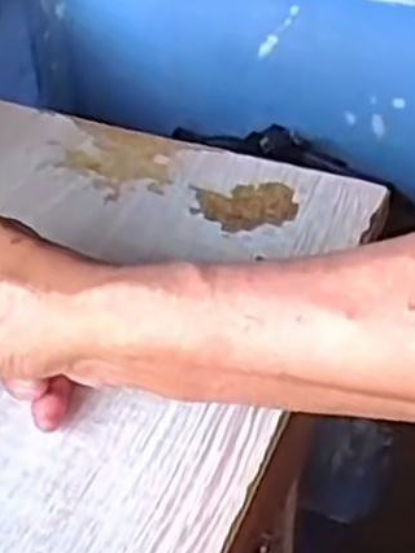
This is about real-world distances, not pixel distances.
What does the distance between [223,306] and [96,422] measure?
0.371 feet

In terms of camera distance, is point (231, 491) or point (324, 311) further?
point (231, 491)

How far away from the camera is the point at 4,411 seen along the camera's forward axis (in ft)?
1.433

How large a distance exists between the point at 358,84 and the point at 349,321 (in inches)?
23.17

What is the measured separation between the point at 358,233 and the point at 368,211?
0.056 ft

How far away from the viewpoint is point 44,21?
0.957m

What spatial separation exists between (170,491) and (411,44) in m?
0.566

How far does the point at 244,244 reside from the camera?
20.38 inches

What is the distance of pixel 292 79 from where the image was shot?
2.996 feet

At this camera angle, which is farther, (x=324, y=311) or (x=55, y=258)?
(x=55, y=258)

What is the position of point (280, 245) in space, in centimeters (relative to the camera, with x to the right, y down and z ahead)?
(3.9, -1.7, 51.5)

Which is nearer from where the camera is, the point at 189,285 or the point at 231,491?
the point at 189,285

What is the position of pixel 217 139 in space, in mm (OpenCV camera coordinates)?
(10, -146, 991)

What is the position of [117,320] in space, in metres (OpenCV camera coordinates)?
(-0.035, 0.017, 0.365)

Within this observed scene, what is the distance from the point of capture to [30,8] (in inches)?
36.89

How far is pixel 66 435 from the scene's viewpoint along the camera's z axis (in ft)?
1.397

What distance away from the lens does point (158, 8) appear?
3.040ft

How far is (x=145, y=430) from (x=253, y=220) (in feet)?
0.496

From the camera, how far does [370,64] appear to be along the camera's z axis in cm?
86.9

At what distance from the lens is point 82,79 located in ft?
3.299

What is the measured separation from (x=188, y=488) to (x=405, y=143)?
580 millimetres
